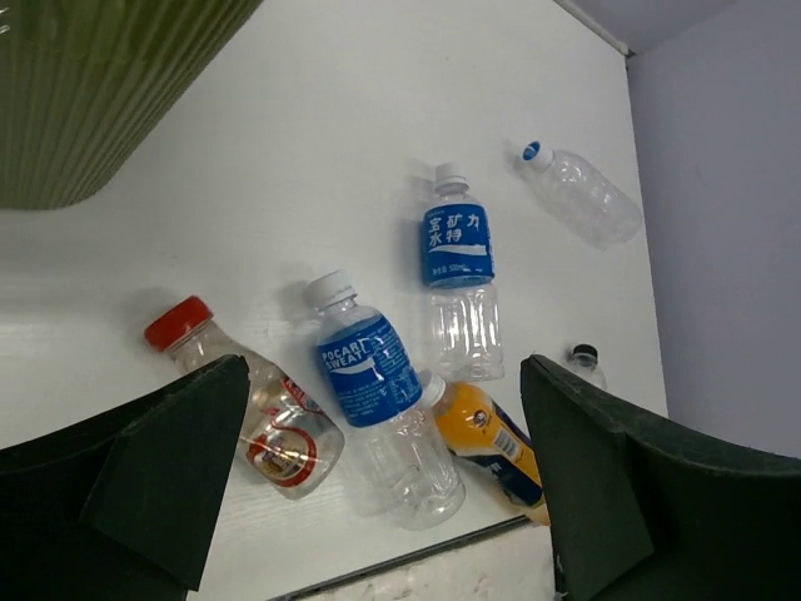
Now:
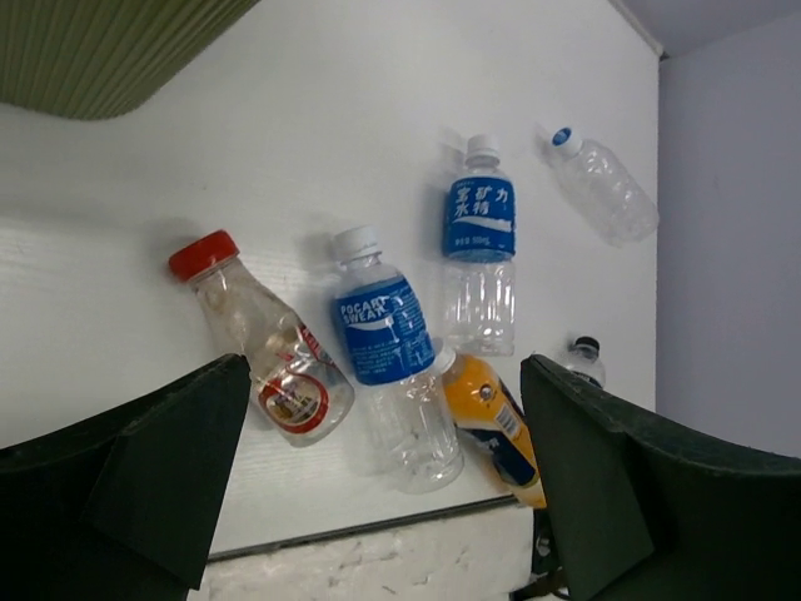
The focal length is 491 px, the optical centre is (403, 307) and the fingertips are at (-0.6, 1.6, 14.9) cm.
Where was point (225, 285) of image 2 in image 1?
[202, 350]
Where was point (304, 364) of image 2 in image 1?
[291, 416]
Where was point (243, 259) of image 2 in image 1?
[218, 321]
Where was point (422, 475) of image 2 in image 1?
[424, 509]
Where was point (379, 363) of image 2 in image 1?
[366, 405]
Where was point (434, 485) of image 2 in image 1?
[438, 518]
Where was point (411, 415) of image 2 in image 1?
[405, 451]
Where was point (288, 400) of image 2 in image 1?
[275, 455]
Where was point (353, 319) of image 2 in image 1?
[335, 365]
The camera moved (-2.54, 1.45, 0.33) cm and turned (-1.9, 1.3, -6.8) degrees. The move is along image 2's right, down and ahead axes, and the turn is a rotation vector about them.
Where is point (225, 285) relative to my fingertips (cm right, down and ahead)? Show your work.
Same point in image 1: (202, 350)
Lens distortion: small
Without the rotation = (202, 350) rotated by (1.9, -1.3, 6.8) degrees = (186, 309)
Parallax in x = 186 - 225 = -39 px
Pixels from centre = 186 - 403 = -217 px
Depth = (focal length · move right - pixels from centre · move ahead) / parallax = (491 · (-2.54) - (-217) · 0.33) / (-39) = (-1247.14 - (-71.61)) / (-39) = -1175.53 / (-39) = 30.1 cm
Right of the camera = (x - centre x) · depth / focal length = (225 - 403) · 30.1 / 491 = -10.9 cm
Down from the camera = (y - centre y) · depth / focal length = (285 - 307) · 30.1 / 491 = -1.3 cm
Offset = (right, down, depth) - fingertips = (-10.9, -1.3, 30.1) - (-0.6, 1.6, 14.9) = (-10.3, -2.9, 15.2) cm
Between the fingers? no
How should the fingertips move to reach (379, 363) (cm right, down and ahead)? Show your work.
Same point in image 1: (366, 405)
Lens distortion: small
Without the rotation = (366, 405) rotated by (1.9, -1.3, 6.8) degrees = (345, 383)
Parallax in x = 345 - 379 = -34 px
Pixels from centre = 345 - 403 = -58 px
Depth = (focal length · move right - pixels from centre · move ahead) / parallax = (491 · (-2.54) - (-58) · 0.33) / (-34) = (-1247.14 - (-19.14)) / (-34) = -1228 / (-34) = 36.1 cm
Right of the camera = (x - centre x) · depth / focal length = (379 - 403) · 36.1 / 491 = -1.8 cm
Down from the camera = (y - centre y) · depth / focal length = (363 - 307) · 36.1 / 491 = 4.1 cm
Offset = (right, down, depth) - fingertips = (-1.8, 4.1, 36.1) - (-0.6, 1.6, 14.9) = (-1.2, 2.5, 21.2) cm
Between the fingers? no
